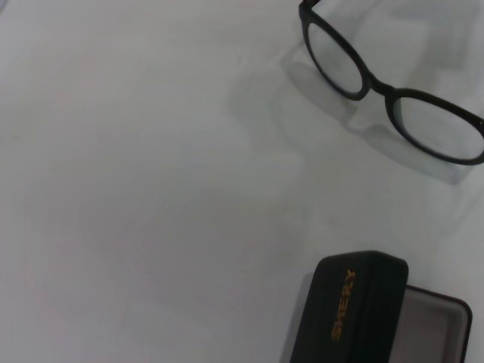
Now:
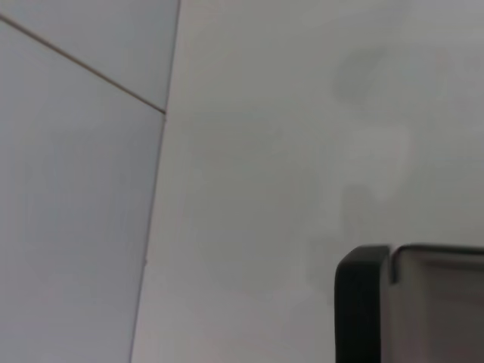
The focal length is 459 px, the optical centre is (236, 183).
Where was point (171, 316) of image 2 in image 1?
[27, 38]
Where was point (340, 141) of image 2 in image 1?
out of view
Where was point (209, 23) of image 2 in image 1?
out of view
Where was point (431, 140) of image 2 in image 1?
out of view
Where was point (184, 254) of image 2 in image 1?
out of view
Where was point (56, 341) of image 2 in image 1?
out of view
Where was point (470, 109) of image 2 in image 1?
out of view
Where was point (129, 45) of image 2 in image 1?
out of view
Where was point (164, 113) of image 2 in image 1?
out of view
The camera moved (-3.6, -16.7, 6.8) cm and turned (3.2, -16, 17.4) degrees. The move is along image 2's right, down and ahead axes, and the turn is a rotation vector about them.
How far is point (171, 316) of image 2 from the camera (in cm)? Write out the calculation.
Same point in image 1: (27, 38)
Lens distortion: small
Corrected for the turn = (27, 38) rotated by (-3.2, 16, -17.4) degrees = (142, 121)
Parallax in y = 121 - 316 = -195 px
Pixels from centre = 121 - 183 = -62 px
Depth = (focal length · move down - pixels from centre · move ahead) / parallax = (459 · (-16.7) - (-62) · 6.8) / (-195) = (-7665.3 - (-421.6)) / (-195) = -7243.7 / (-195) = 37.1 cm
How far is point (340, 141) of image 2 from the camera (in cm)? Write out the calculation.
Same point in image 1: out of view, so can't triangulate
Estimated depth ≈ 33.6 cm
